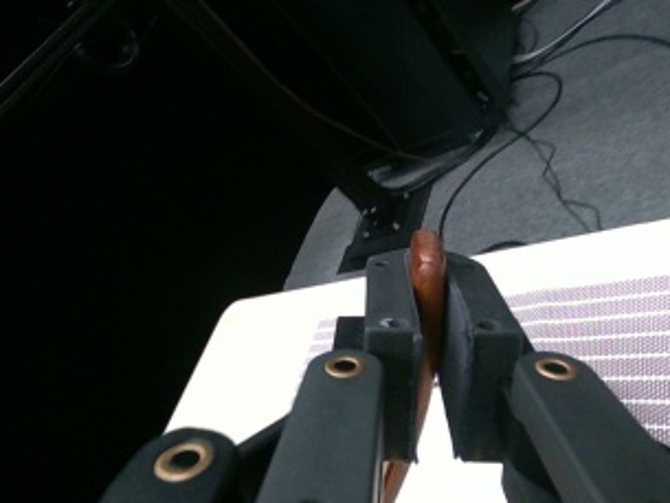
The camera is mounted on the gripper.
1. What distance separates the point at (231, 387) from the camera? Answer in a sentence.
The depth is 0.510 meters.
2. What distance separates the point at (233, 233) from the camera? Answer in a sentence.
The depth is 1.403 meters.
3. What distance separates the point at (466, 152) from the camera? Answer in a sentence.
The depth is 1.583 meters.
4. What distance separates the point at (664, 473) from the camera? Answer in a sentence.
The depth is 0.046 meters.
